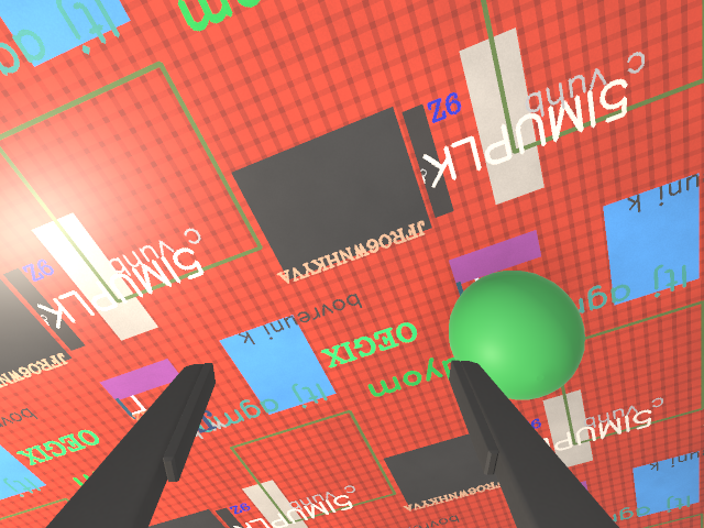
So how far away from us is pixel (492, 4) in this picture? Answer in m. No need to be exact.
0.18m
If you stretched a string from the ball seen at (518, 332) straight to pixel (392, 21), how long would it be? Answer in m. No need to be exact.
0.15m
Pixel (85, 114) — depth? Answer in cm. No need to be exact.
20cm
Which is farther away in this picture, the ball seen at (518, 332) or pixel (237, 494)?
pixel (237, 494)
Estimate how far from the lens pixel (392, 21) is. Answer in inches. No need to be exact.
7in
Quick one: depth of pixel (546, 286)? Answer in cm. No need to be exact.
21cm
